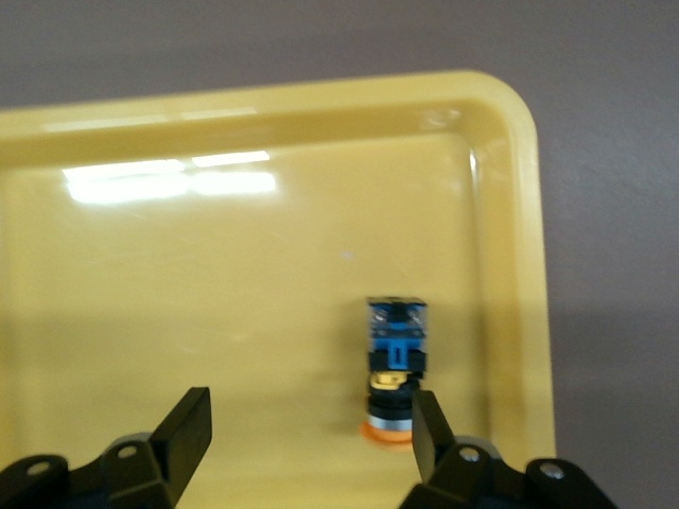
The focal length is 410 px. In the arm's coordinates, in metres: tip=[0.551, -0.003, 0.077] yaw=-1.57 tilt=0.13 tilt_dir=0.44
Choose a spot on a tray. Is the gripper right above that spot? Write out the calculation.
Tray: at (198, 239)
Spot straight below the gripper: (329, 358)
Offset right in the image ≈ -0.076 m
Offset up in the image ≈ 0.070 m
Image right, in the arm's axes = (cos(yaw), sin(yaw)) = (cos(-1.57), sin(-1.57)) = (0.001, -1.000)
Image up, in the arm's axes = (-sin(yaw), cos(yaw)) = (1.000, 0.001)
Move = offset right × image right + offset up × image up = -0.076 × (0.001, -1.000) + 0.070 × (1.000, 0.001) = (0.070, 0.076) m
Target = tip + move = (0.551, -0.003) + (0.070, 0.076) = (0.621, 0.073) m
Distance to move = √(0.070² + 0.076²) = 0.103 m
Lined up (within 0.02 m)? 0.103 ≥ 0.02, so no
